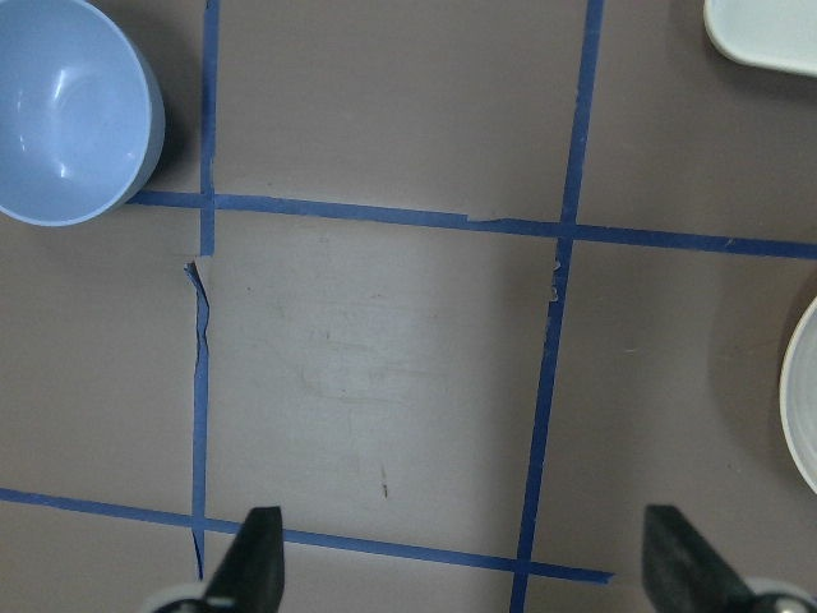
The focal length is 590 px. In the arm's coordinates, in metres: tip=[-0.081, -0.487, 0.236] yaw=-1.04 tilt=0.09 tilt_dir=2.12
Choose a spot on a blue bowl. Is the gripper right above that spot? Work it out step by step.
Blue bowl: at (81, 98)
Spot straight below the gripper: (466, 352)
Gap right in the picture ≈ -0.252 m
Gap up in the picture ≈ 0.175 m
Picture right, in the arm's axes = (cos(yaw), sin(yaw)) = (cos(-1.04), sin(-1.04)) = (0.506, -0.862)
Picture up, in the arm's axes = (-sin(yaw), cos(yaw)) = (0.862, 0.506)
Move = gap right × picture right + gap up × picture up = -0.252 × (0.506, -0.862) + 0.175 × (0.862, 0.506) = (0.023, 0.306) m
Goal = tip + move = (-0.081, -0.487) + (0.023, 0.306) = (-0.058, -0.181) m
Distance to move = √(0.023² + 0.306²) = 0.307 m
Lined up (within 0.02 m)? 0.307 ≥ 0.02, so no
